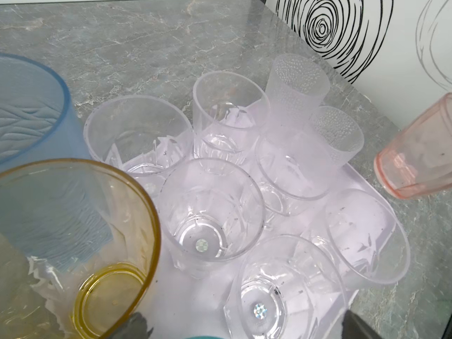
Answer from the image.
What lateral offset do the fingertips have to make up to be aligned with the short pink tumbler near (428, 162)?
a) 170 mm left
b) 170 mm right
b) 170 mm right
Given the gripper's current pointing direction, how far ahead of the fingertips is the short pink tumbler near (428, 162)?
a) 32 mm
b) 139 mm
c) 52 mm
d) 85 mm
b) 139 mm
